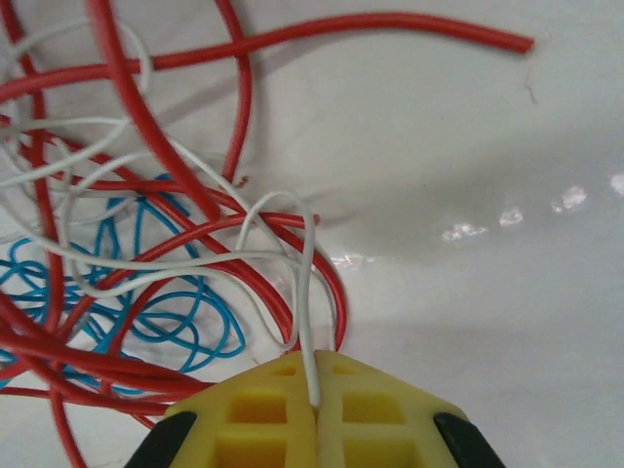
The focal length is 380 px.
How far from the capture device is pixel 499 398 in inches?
4.85

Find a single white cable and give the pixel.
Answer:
(303, 312)

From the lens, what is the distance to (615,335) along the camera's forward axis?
103 millimetres

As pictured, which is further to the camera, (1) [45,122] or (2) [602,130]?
(1) [45,122]

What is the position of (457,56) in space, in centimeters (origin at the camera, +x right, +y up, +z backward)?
(3.2, 3.8, -8.2)

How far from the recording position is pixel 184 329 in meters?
0.144

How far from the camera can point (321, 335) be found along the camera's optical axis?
130 millimetres

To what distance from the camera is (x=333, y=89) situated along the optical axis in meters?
0.091

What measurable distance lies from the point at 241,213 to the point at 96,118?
48 millimetres

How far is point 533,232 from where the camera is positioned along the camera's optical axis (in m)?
0.095

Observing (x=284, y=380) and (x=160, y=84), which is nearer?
(x=284, y=380)

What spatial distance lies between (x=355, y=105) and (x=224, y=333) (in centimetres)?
9.0

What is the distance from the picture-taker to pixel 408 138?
9.2 centimetres

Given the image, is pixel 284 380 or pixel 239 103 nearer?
pixel 284 380

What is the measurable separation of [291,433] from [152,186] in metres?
0.081

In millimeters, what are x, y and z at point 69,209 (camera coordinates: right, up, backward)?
(-72, 7, -114)

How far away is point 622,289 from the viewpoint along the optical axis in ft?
0.317

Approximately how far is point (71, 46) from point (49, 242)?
5.3 centimetres
